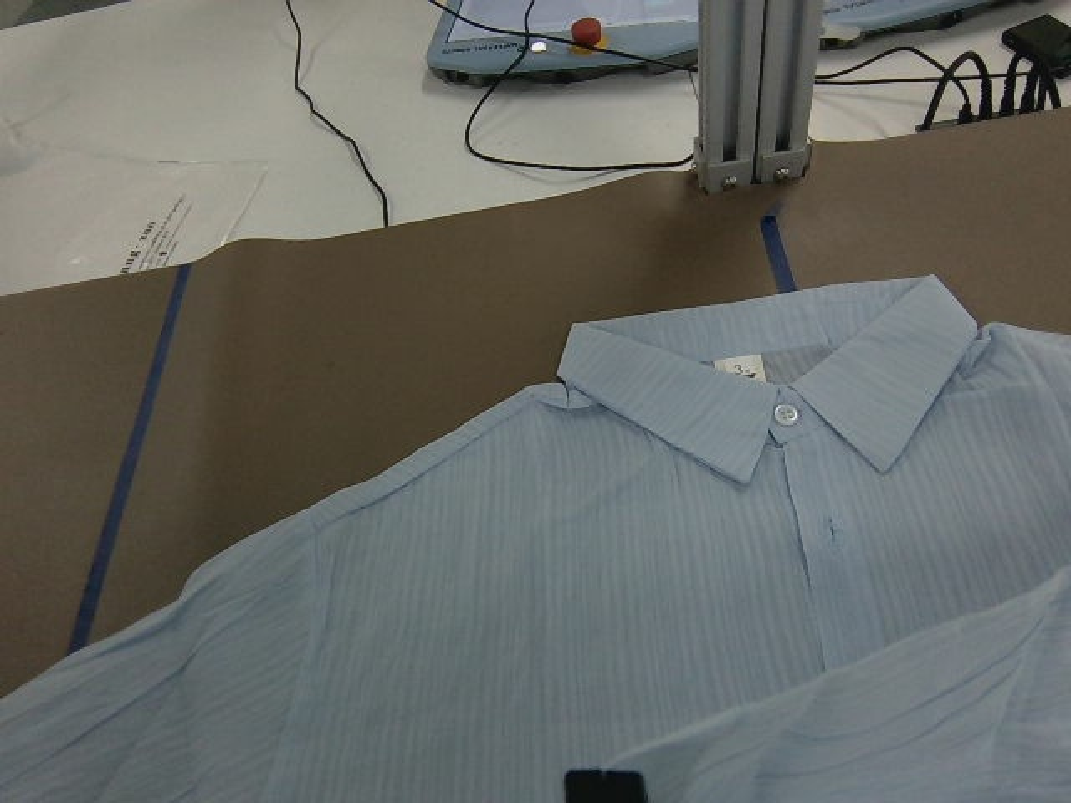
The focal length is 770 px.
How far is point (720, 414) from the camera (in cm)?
40.9
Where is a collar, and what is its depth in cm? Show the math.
Pixel: (897, 335)
Edges: (597, 403), (954, 369)
Apparent size = √((954 - 597)² + (403 - 369)²) = 359 px
True size ≈ 18.2 cm
Distance = focal length · true size / apparent size = 770 · 18.2 / 359 = 39.0 cm
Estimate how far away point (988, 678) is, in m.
0.311
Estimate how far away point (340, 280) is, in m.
0.519
